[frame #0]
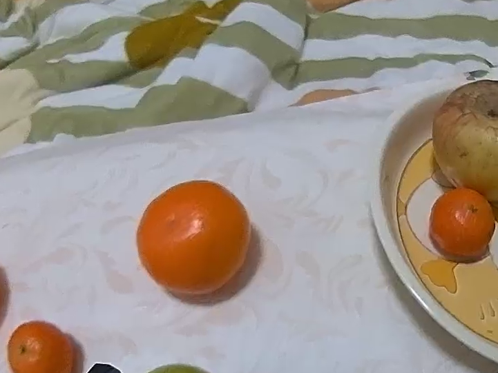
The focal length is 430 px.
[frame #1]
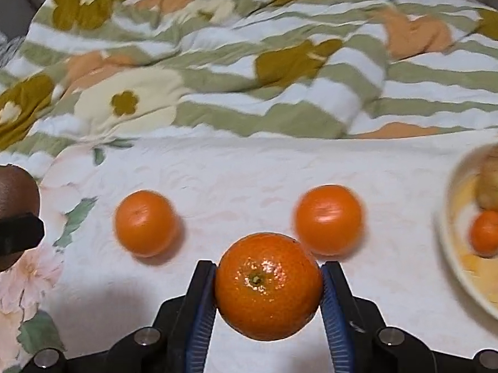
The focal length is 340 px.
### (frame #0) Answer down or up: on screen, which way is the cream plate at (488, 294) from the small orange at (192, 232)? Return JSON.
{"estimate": "down"}

